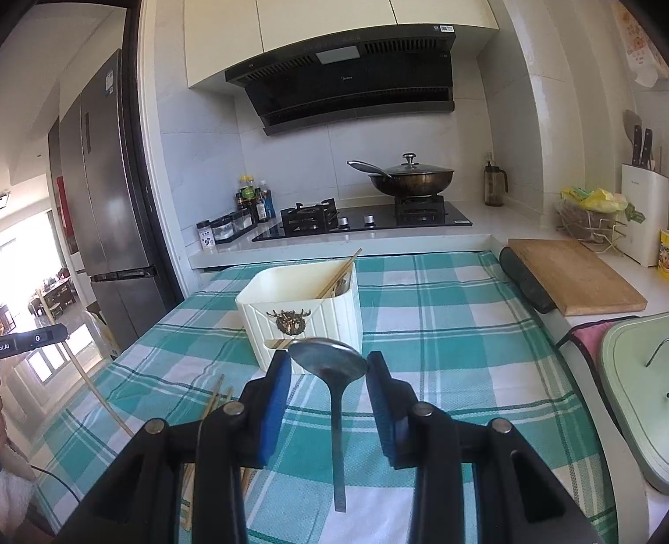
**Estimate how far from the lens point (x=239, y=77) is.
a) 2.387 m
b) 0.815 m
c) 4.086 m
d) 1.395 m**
b

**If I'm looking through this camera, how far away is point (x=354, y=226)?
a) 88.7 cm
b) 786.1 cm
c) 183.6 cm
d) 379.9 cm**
a

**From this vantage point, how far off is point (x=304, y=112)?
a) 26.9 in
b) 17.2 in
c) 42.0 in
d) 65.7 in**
c

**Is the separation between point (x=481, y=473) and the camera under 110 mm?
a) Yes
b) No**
a

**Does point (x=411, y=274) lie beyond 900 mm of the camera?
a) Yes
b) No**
b

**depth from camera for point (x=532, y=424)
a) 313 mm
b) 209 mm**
b

